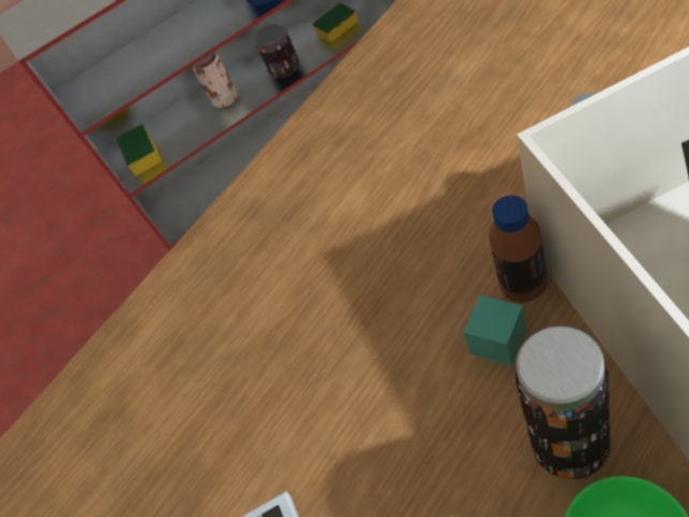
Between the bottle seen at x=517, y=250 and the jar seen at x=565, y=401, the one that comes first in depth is the jar.
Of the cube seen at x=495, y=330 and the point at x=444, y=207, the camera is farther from the point at x=444, y=207.
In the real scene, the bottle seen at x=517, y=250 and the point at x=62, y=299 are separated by 170.2 centimetres, point to point.
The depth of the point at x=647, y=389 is 60.7 centimetres.
